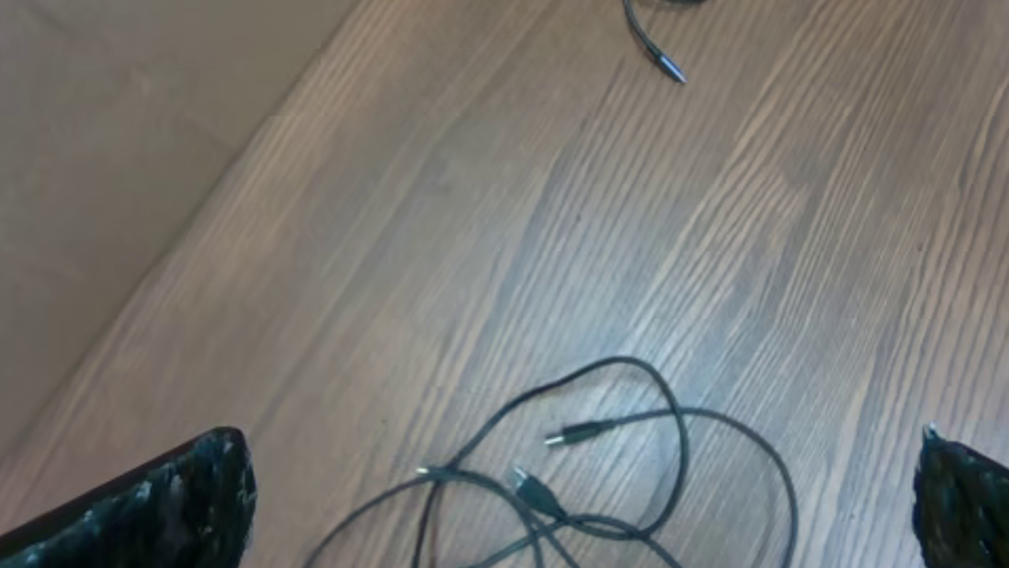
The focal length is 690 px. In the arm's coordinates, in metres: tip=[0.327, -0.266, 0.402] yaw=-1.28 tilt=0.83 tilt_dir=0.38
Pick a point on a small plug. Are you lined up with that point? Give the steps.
Small plug: pixel (537, 497)
Where the gripper would land, going straight down: (650, 491)
Error right in the picture ≈ -0.080 m
Error up in the picture ≈ -0.004 m
Picture right, in the arm's axes = (cos(yaw), sin(yaw)) = (cos(-1.28), sin(-1.28)) = (0.287, -0.958)
Picture up, in the arm's axes = (-sin(yaw), cos(yaw)) = (0.958, 0.287)
Move = error right * picture right + error up * picture up = -0.080 * (0.287, -0.958) + (-0.004) * (0.958, 0.287) = (-0.027, 0.075) m
Target = tip + move = (0.327, -0.266) + (-0.027, 0.075) = (0.300, -0.191) m
Distance to move = sqrt((-0.027)^2 + 0.075^2) = 0.080 m
Lined up (within 0.02 m)? 0.080 >= 0.02, so no
